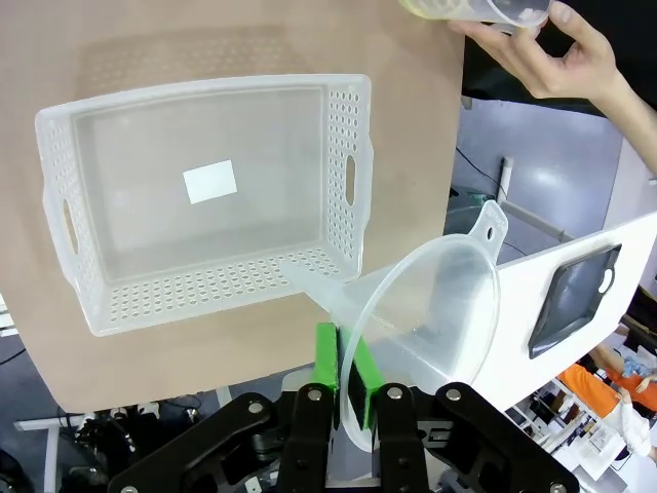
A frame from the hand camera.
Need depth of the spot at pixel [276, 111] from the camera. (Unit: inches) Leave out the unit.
14.2
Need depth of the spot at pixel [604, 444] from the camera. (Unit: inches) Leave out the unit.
92.3
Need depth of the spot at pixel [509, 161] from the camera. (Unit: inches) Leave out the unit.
68.4
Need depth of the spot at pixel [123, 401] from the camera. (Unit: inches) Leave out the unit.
16.8
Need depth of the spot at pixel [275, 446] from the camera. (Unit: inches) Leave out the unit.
3.7
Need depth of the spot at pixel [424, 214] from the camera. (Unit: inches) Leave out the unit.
19.9
